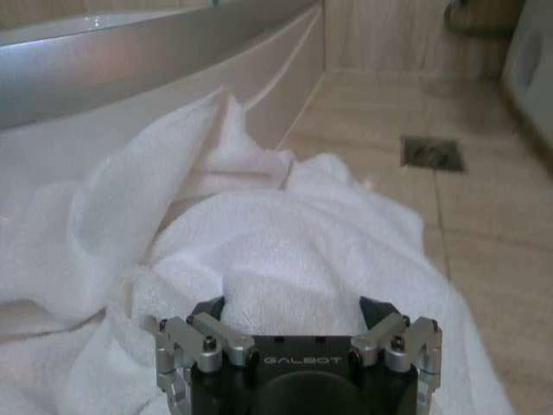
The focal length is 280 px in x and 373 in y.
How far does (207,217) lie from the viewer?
0.264 metres

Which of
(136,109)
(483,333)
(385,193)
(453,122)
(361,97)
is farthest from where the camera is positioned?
(361,97)

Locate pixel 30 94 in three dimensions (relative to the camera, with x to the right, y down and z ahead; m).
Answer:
(-0.263, -0.093, 0.300)

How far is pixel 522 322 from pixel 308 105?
0.523 meters

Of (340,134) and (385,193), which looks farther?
(340,134)

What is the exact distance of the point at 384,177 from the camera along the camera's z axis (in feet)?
1.522

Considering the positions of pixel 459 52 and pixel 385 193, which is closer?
pixel 385 193

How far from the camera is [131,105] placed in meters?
0.346

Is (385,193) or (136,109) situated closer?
(136,109)

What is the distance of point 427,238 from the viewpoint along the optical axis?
36.6 cm

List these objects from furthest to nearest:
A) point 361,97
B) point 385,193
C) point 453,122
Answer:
point 361,97, point 453,122, point 385,193

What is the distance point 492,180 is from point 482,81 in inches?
14.95

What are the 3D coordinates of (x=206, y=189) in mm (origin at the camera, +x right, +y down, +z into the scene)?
(-74, -17, 295)

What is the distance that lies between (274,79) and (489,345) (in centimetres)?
43.3

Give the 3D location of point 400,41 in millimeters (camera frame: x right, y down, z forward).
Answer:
(333, -344, 754)

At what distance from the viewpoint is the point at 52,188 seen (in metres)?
0.319

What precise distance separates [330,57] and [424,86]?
27.1cm

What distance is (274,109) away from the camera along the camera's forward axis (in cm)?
52.8

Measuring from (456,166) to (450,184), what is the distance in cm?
5.1

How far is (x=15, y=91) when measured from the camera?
29.4 cm

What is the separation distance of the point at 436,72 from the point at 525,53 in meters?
0.213

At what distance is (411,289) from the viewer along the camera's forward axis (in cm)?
23.8

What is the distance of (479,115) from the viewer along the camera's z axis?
585 mm
